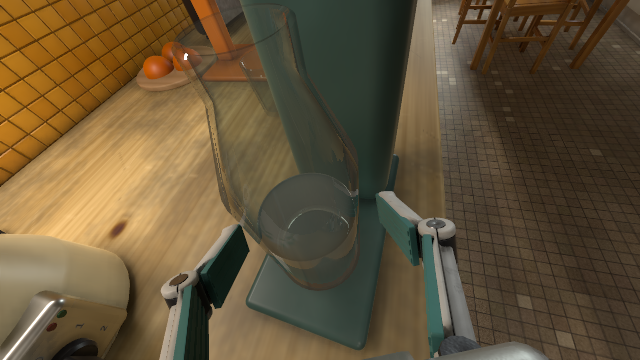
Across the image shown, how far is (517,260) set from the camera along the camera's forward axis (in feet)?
3.405

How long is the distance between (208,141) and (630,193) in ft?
6.121

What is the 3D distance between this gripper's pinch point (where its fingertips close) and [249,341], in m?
0.139

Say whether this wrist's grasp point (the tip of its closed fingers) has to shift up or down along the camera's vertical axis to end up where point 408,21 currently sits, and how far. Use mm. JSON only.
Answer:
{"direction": "up", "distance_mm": 122}

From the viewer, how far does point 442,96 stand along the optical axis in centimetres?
177.4

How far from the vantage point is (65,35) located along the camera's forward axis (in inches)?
18.59

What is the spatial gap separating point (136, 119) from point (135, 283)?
364 mm

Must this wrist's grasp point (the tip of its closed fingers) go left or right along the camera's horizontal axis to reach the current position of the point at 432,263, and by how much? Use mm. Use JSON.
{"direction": "right", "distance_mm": 51}

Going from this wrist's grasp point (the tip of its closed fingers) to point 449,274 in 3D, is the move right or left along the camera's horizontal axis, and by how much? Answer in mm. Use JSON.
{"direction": "right", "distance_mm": 57}

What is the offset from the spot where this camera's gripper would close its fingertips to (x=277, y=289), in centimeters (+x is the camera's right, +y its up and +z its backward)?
(-3.5, -7.1, -5.9)

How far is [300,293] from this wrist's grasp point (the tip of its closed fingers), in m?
0.091

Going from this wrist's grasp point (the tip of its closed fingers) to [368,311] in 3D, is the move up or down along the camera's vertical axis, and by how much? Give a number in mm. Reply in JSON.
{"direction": "down", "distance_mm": 80}

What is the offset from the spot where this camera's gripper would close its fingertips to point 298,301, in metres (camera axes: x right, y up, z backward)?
(-0.014, -0.077, -0.050)

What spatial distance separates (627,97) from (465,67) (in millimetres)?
976

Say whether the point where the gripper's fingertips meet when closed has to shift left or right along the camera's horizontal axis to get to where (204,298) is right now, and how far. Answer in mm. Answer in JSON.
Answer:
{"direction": "left", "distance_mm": 54}

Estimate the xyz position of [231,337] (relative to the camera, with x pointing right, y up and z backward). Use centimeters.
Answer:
(-8.4, -15.0, -22.3)

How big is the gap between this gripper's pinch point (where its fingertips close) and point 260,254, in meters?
0.128

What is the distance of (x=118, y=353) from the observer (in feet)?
0.750

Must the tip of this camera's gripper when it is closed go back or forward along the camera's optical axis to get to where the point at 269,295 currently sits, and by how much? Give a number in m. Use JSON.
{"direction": "forward", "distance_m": 0.057}

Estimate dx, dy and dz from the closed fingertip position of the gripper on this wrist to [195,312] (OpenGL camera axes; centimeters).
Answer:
(-4.8, -2.1, 6.7)
